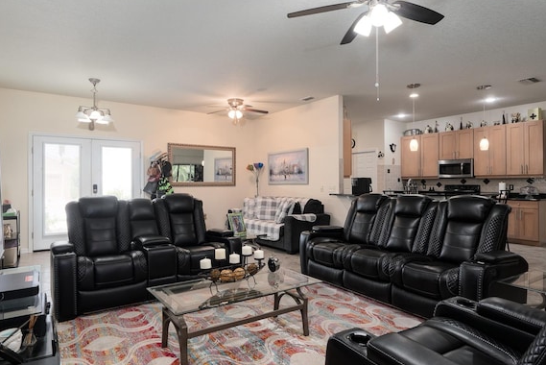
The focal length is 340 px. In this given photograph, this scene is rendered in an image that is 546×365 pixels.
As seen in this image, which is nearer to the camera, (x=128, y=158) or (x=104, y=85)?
(x=104, y=85)

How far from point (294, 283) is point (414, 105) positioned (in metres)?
5.52

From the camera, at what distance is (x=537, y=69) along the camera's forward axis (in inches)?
189

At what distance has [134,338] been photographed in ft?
8.49

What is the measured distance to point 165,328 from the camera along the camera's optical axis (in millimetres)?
2459

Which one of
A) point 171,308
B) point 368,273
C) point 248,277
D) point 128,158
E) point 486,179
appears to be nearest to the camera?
point 171,308

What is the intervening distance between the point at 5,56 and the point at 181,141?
3.45m

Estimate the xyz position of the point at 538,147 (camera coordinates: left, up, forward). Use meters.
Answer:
(-5.00, 0.66, 6.62)

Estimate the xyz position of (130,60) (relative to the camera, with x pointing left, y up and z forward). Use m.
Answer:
(1.80, 1.53, 4.21)

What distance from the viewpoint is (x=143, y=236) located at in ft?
12.0

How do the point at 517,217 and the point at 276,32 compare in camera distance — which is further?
the point at 517,217

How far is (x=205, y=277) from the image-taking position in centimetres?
292

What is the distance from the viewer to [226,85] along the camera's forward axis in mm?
5330

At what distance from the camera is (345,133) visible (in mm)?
6267

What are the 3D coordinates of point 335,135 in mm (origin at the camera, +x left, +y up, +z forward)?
(-1112, 835, 6141)

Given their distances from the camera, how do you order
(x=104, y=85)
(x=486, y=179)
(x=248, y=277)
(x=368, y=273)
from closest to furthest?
(x=248, y=277)
(x=368, y=273)
(x=104, y=85)
(x=486, y=179)

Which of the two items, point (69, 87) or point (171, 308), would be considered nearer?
point (171, 308)

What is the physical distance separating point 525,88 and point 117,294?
22.3ft

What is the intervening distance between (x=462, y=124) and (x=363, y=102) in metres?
2.92

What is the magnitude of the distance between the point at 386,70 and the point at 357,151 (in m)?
4.68

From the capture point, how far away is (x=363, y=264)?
344cm

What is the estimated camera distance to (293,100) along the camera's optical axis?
20.9 ft

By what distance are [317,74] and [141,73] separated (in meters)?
2.48
